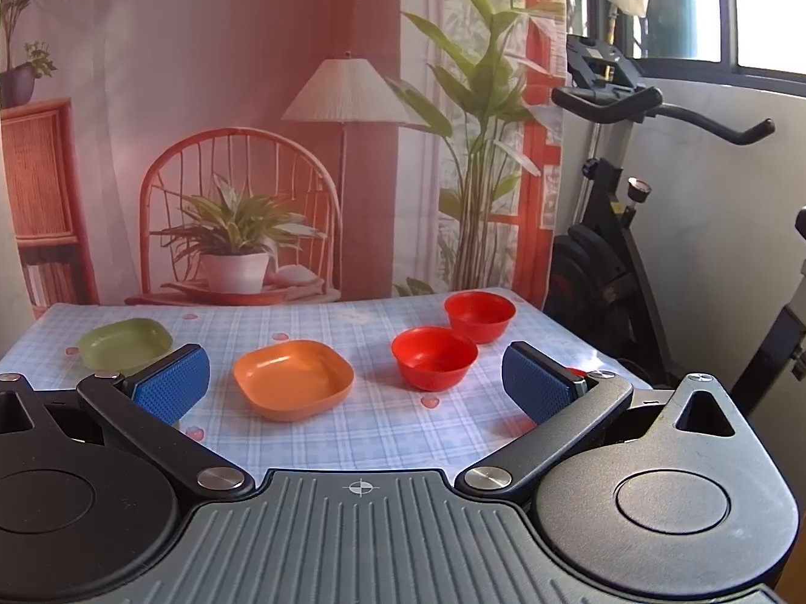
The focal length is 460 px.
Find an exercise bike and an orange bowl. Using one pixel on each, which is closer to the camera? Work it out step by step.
Exercise bike: at (600, 293), depth ≈ 93.3 cm
Orange bowl: at (290, 381), depth ≈ 61.2 cm
Depths: 61.2 < 93.3
Closer: orange bowl
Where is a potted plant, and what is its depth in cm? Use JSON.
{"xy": [232, 233], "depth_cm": 90.6}
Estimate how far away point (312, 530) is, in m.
0.047
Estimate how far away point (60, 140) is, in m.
0.781
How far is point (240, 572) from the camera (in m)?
0.039
